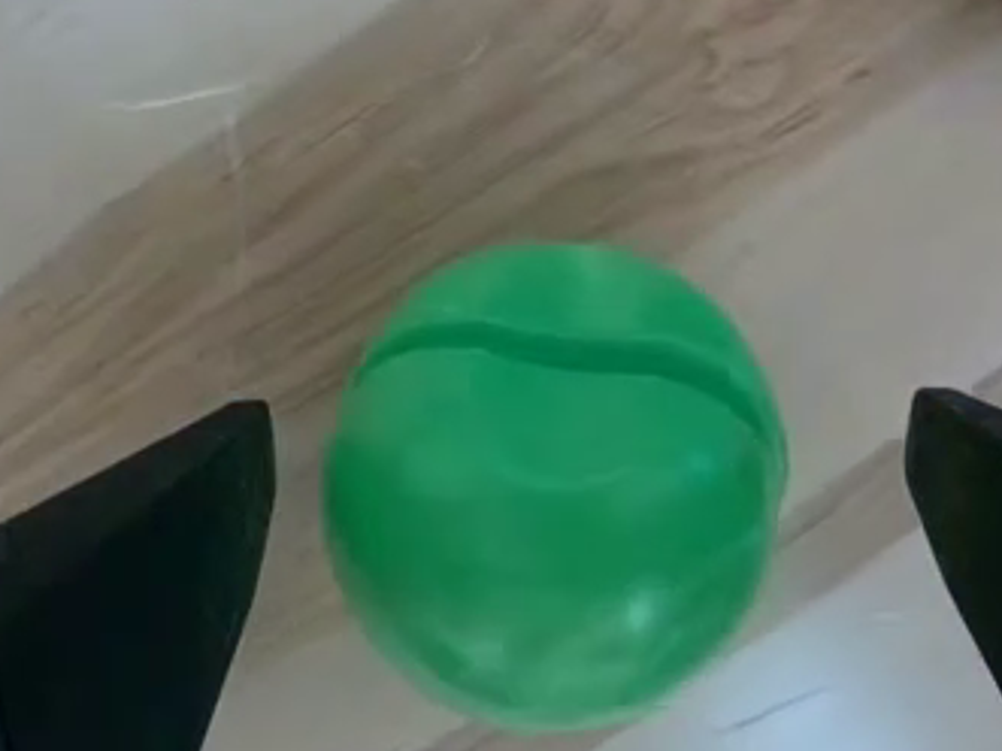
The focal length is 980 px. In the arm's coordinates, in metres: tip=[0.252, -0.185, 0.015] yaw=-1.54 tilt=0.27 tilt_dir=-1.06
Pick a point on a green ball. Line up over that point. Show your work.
Green ball: pixel (552, 479)
Going straight down, the gripper lands at: (587, 438)
Error right in the picture ≈ -0.010 m
Error up in the picture ≈ 0.004 m
Picture right, in the arm's axes = (cos(yaw), sin(yaw)) = (cos(-1.54), sin(-1.54)) = (0.031, -1.000)
Picture up, in the arm's axes = (-sin(yaw), cos(yaw)) = (1.000, 0.031)
Move = error right × picture right + error up × picture up = -0.010 × (0.031, -1.000) + 0.004 × (1.000, 0.031) = (0.004, 0.010) m
Target = tip + move = (0.252, -0.185) + (0.004, 0.010) = (0.256, -0.175) m
Length of the move = √(0.004² + 0.010²) = 0.011 m
Lined up to begin with (within 0.02 m)? 0.011 < 0.02, so yes
